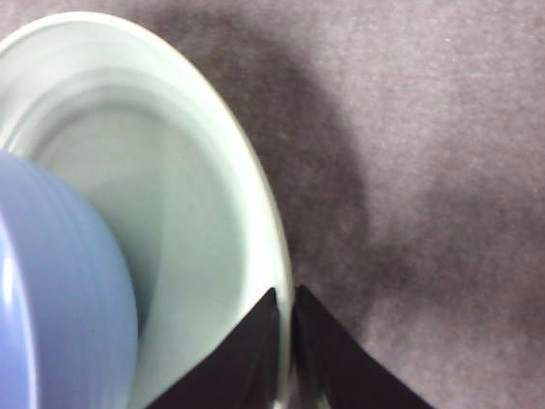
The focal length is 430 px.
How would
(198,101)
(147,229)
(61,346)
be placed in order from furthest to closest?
(147,229) > (198,101) > (61,346)

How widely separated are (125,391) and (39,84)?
0.121 meters

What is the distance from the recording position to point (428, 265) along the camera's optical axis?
0.124 meters

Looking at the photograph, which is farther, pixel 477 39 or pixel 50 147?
pixel 50 147

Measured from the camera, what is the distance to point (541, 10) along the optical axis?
0.114m

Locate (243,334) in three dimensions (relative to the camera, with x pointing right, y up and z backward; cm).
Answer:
(-0.6, -2.8, -9.4)

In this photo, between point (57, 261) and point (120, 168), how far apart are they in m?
0.068

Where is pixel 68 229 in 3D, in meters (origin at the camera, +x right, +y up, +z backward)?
(-0.056, -0.007, -0.122)

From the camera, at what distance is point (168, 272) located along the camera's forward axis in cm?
16.0

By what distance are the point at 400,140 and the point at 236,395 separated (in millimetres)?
89

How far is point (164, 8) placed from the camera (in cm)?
18.2

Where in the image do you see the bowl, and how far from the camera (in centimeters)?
(37, 304), 10.5 centimeters

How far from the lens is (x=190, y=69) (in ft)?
0.433

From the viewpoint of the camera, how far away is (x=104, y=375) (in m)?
0.121

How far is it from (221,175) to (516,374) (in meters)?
0.105

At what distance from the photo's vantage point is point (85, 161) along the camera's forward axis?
0.181 meters

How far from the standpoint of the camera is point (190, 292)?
0.508ft

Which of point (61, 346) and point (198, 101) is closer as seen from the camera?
point (61, 346)
